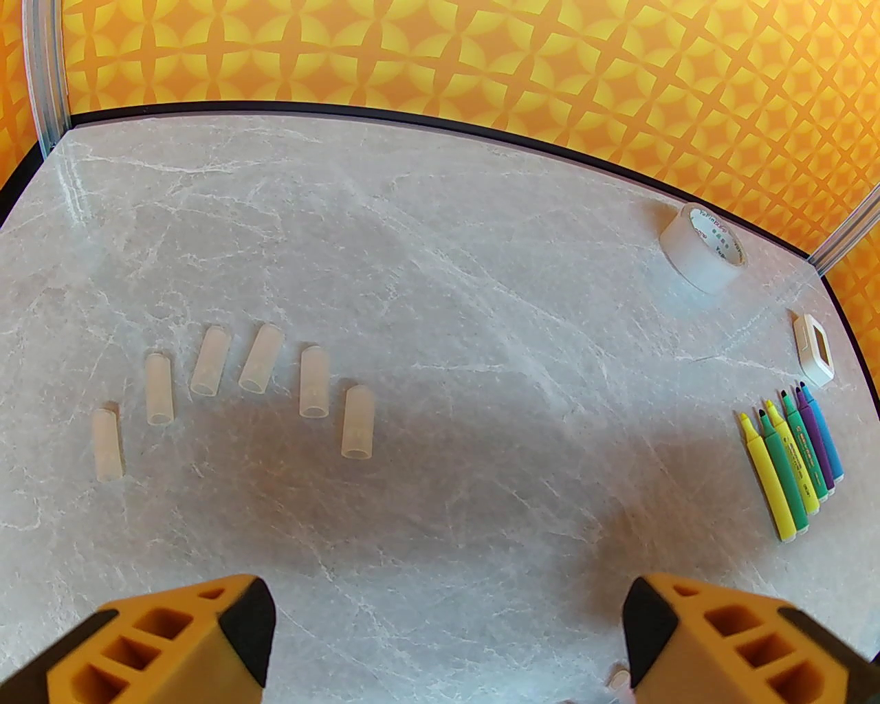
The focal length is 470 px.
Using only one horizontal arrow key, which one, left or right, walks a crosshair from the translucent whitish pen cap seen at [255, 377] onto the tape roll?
right
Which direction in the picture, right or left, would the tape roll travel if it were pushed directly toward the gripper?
left
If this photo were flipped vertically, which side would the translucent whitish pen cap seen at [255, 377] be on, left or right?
left
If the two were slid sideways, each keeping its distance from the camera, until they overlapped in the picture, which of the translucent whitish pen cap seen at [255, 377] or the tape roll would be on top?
the translucent whitish pen cap
